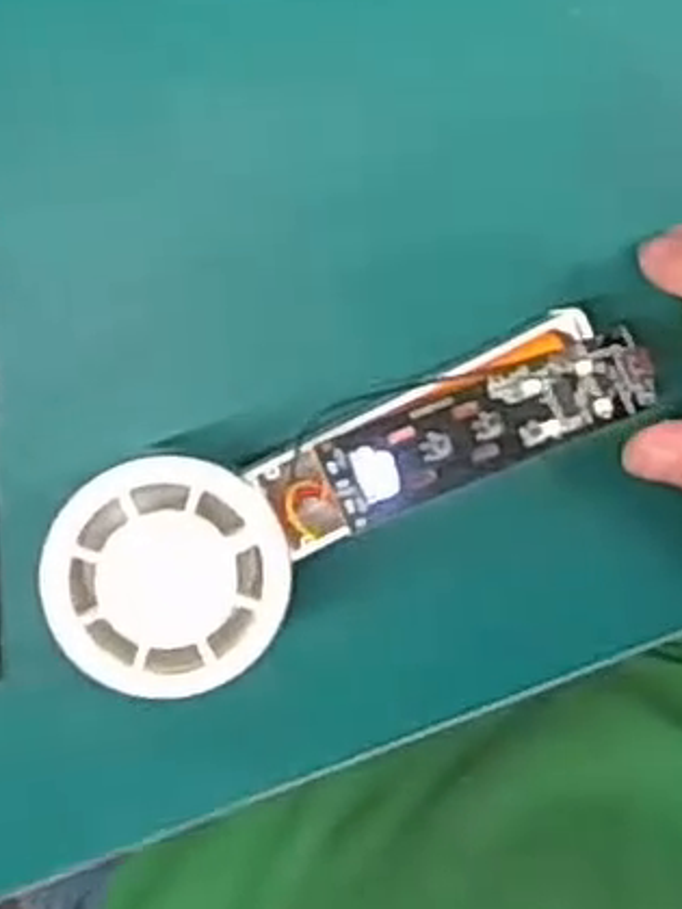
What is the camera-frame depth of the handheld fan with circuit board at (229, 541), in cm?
34.1
